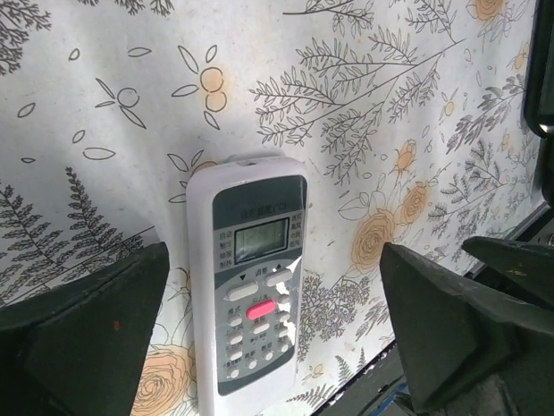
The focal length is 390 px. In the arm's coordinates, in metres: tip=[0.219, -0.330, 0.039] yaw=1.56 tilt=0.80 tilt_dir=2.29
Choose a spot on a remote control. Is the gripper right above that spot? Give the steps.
Remote control: at (250, 282)
Going straight down, the gripper lands at: (255, 242)
Offset right in the picture ≈ -0.002 m
Offset up in the picture ≈ -0.018 m
Picture right, in the arm's axes = (cos(yaw), sin(yaw)) = (cos(1.56), sin(1.56)) = (0.011, 1.000)
Picture up, in the arm's axes = (-sin(yaw), cos(yaw)) = (-1.000, 0.011)
Move = offset right × picture right + offset up × picture up = -0.002 × (0.011, 1.000) + (-0.018) × (-1.000, 0.011) = (0.018, -0.002) m
Goal = tip + move = (0.219, -0.330) + (0.018, -0.002) = (0.237, -0.332) m
Length of the move = √(0.018² + (-0.002)²) = 0.018 m
Lined up (within 0.02 m)? 0.018 < 0.02, so yes
